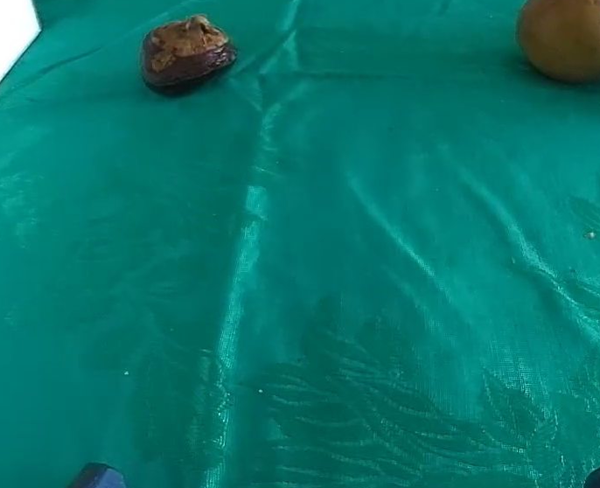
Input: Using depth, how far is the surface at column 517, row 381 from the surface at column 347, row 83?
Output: 14.5 centimetres.
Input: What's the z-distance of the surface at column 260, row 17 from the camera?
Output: 27.9 centimetres.
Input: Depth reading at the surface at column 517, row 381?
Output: 12.0 centimetres.
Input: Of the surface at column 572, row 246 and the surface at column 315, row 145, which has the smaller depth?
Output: The surface at column 572, row 246.
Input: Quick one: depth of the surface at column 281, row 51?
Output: 24.6 centimetres.
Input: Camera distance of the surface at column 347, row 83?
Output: 22.0 centimetres.
